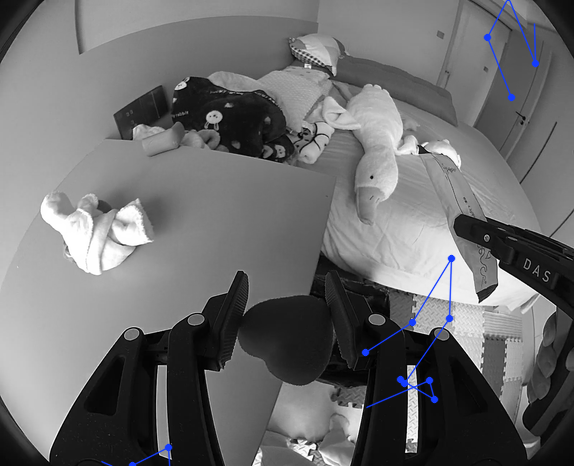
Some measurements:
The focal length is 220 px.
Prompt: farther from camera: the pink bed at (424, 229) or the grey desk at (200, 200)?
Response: The pink bed.

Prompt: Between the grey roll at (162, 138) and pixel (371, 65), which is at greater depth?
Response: Pixel (371, 65).

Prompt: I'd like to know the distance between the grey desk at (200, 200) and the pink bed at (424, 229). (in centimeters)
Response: 70.8cm.

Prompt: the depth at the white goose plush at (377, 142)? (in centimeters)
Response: 71.3cm.

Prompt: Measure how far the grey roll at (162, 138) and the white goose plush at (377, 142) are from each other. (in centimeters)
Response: 69.2cm.

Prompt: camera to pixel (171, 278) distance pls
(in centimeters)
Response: 18.6cm.

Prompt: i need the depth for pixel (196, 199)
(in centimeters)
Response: 24.5cm.

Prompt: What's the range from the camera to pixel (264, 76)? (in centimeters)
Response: 79.8cm.

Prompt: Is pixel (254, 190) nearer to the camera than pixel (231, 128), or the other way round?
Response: Pixel (254, 190).

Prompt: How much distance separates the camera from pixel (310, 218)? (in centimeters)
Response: 24.0cm.

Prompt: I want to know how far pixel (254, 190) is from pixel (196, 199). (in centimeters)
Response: 7.1cm.

